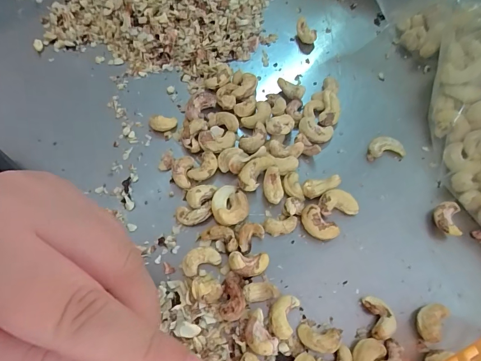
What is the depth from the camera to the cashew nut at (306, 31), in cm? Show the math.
Edge pixels: (296, 22), (314, 42)
Actual span parallel to the image plane ≈ 2.4 cm
Span in pixels = √((314 - 296)² + (42 - 22)²) = 27 px
Focal length ≈ 330 px
Distance from the camera = focal length · actual span / span in pixels = 330 · 2.4 / 27 = 29.3 cm
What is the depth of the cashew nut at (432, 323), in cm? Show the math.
Edge pixels: (432, 303), (432, 343)
Actual span parallel to the image plane ≈ 2.4 cm
Span in pixels = 343 - 303 = 40 px
Distance from the camera = focal length · actual span / span in pixels = 330 · 2.4 / 40 = 19.8 cm
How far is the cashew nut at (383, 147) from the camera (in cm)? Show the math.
Edge pixels: (366, 154), (404, 149)
Actual span parallel to the image plane ≈ 2.9 cm
Span in pixels = √((404 - 366)² + (154 - 149)²) = 38 px
Distance from the camera = focal length · actual span / span in pixels = 330 · 2.9 / 38 = 25.2 cm
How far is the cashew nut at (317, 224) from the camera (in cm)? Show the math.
Edge pixels: (304, 208), (333, 239)
Actual span parallel to the image plane ≈ 2.8 cm
Span in pixels = √((333 - 304)² + (239 - 208)²) = 42 px
Distance from the camera = focal length · actual span / span in pixels = 330 · 2.8 / 42 = 22.0 cm
